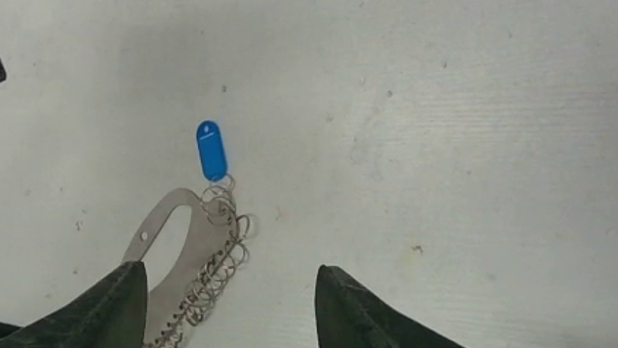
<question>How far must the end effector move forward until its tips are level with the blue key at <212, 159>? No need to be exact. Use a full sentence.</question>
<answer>For the fingertips to be even with the blue key at <212, 159>, the arm must advance 23cm.</answer>
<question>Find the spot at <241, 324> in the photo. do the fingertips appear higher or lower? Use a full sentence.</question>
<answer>In the photo, the fingertips appear higher than the spot at <241, 324>.</answer>
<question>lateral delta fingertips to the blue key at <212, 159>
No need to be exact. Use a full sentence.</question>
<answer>The lateral shift required before the jaws line up with the blue key at <212, 159> is 2cm to the left.</answer>
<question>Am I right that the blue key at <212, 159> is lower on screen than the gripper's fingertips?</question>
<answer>No.</answer>
